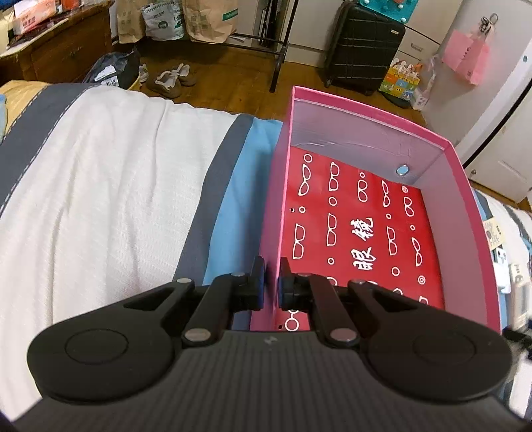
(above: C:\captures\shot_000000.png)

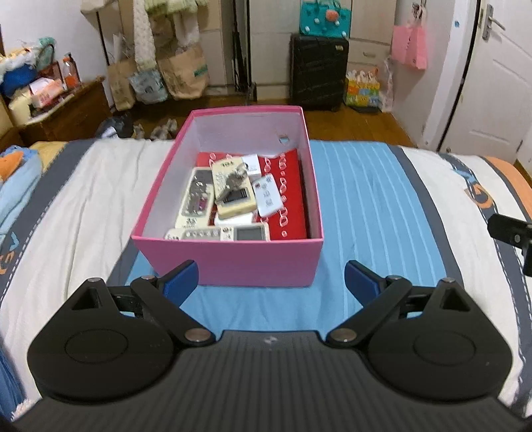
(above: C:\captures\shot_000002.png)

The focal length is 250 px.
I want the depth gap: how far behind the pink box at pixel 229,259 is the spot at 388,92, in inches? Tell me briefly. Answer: Around 50.1 inches, I think.
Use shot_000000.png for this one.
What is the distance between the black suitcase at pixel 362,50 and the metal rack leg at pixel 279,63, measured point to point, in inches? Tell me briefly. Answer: Around 18.8 inches.
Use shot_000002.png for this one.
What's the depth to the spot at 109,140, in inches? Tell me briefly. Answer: Somewhere near 23.4 inches.
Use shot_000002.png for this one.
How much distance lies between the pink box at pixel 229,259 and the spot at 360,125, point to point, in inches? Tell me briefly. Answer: The distance is about 58.7 inches.
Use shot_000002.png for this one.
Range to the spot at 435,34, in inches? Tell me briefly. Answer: Depth: 35.3 inches.
